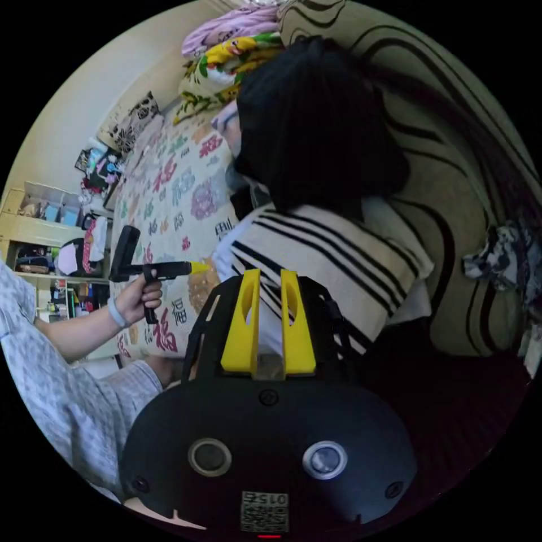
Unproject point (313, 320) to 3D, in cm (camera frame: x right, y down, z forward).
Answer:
(2.3, 2.4, 7.7)

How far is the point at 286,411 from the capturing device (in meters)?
0.04

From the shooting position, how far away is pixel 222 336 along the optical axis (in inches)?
2.76

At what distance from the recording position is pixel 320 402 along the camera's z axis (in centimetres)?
4.1

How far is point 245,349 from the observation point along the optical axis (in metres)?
0.07

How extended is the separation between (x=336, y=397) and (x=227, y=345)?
0.05 m

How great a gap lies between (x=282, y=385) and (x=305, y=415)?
1.3 cm

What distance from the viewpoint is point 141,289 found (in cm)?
25.2

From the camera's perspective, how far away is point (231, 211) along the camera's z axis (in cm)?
40.4

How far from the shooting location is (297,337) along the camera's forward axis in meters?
0.07

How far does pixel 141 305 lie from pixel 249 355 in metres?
0.32

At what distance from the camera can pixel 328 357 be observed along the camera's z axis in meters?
0.06

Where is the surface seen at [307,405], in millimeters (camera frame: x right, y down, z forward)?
(13, 43, 41)

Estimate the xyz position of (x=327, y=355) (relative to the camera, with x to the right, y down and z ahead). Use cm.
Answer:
(2.6, 3.5, 6.1)

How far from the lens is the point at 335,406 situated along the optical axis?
0.130 feet

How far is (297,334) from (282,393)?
30 millimetres
